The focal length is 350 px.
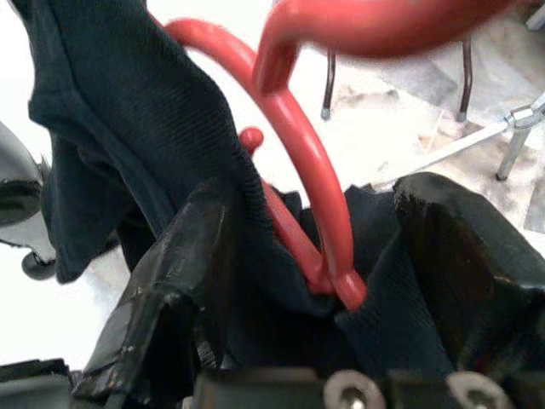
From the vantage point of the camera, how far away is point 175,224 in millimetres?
68

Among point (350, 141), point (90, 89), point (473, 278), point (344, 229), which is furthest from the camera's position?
point (350, 141)

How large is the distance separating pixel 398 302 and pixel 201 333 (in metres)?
0.053

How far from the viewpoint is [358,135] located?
38.63 inches

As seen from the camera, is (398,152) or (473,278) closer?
(473,278)

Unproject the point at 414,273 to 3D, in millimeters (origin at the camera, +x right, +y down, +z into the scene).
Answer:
(35, 19, 85)

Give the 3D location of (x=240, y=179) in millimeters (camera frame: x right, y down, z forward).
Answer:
(-9, -5, 92)

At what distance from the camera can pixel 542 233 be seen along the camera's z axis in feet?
3.323

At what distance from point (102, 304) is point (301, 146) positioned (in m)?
0.747

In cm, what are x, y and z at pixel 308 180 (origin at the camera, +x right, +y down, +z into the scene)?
(0.8, -0.4, 8.1)

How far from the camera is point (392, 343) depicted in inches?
3.62

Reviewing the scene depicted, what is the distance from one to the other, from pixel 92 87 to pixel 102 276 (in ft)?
2.316

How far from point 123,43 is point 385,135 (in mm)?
999

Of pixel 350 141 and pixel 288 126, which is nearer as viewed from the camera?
pixel 288 126

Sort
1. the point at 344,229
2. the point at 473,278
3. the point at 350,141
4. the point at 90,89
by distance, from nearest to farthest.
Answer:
the point at 473,278
the point at 344,229
the point at 90,89
the point at 350,141

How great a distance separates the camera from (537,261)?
0.061m

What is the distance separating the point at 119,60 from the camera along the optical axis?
9.5 cm

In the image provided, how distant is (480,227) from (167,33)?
3.30 inches

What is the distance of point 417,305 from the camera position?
86 mm

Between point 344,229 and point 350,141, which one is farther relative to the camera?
point 350,141

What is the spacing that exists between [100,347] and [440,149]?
1137 mm

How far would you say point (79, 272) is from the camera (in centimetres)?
22.5

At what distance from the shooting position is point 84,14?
0.313 feet
